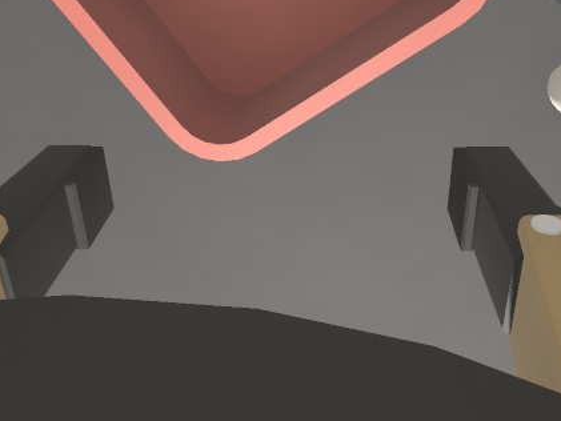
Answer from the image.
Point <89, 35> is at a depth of 0.187 meters.
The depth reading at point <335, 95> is 0.190 meters.
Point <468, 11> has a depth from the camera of 0.173 meters.
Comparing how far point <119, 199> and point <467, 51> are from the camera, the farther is point <119, 199>.
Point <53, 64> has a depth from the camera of 0.245 meters.
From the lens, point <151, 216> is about 0.278 meters away.
